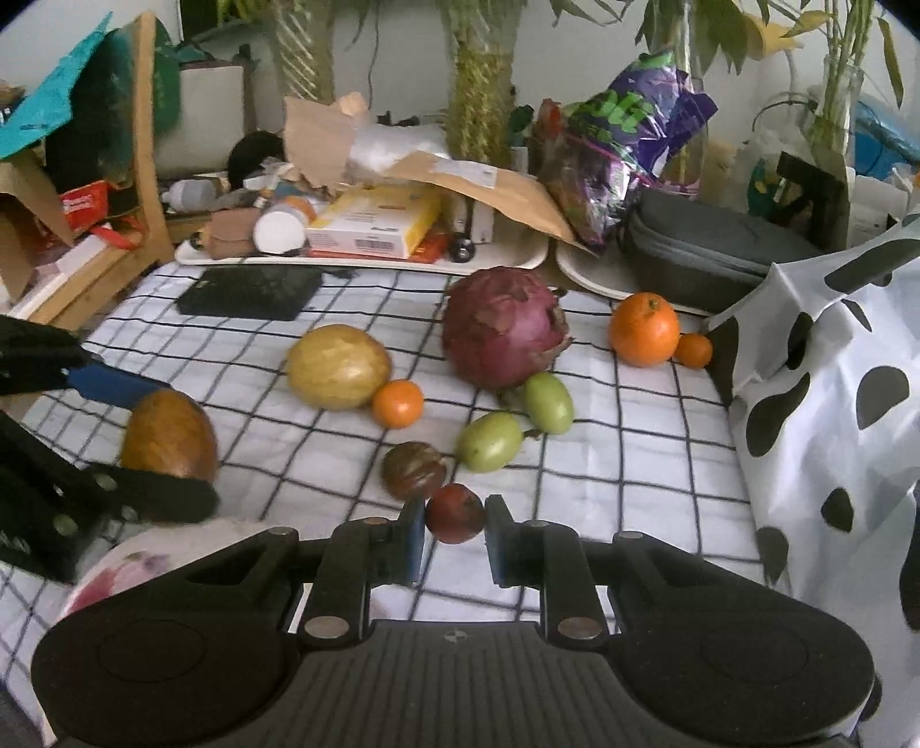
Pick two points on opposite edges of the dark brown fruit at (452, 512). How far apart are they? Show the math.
Physical span ~ 2.0 cm
Opposite edges: (436, 490), (472, 538)
Apparent span = sqrt((472 - 436)**2 + (538 - 490)**2) = 60 px
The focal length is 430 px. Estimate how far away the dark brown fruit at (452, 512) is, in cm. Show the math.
Distance = focal length * physical span / apparent span = 430 * 2.0 / 60 = 14.3 cm
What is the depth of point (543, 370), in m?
0.255
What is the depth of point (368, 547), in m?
0.086
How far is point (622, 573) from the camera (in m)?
0.077
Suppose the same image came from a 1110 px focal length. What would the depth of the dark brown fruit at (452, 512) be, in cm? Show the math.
Distance = focal length * physical span / apparent span = 1110 * 2.0 / 60 = 37.0 cm
